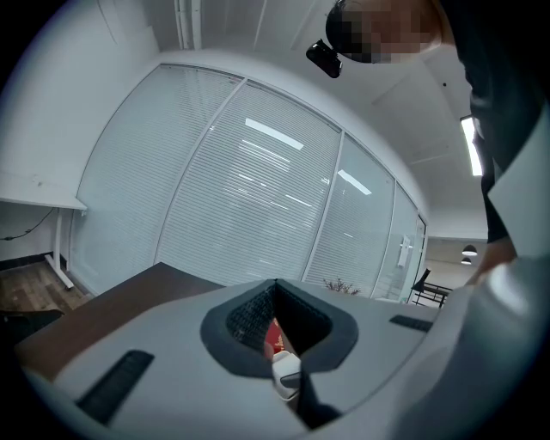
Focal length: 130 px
What's the distance to the spot at x=210, y=177 from the camera position?
Answer:
0.784 metres
What's the distance to the spot at x=199, y=202 from the camera position?
Answer:
0.764 metres
What's the distance to the spot at x=276, y=214 from the camera position?
Answer:
0.902 metres
What's the distance to the spot at x=259, y=147 from the camera position?
Answer:
0.874 metres
What's the distance to the spot at x=159, y=264 from the camera position?
Answer:
0.572 metres
What's the distance to the spot at x=389, y=162 from the camera position?
Answer:
1.380 metres
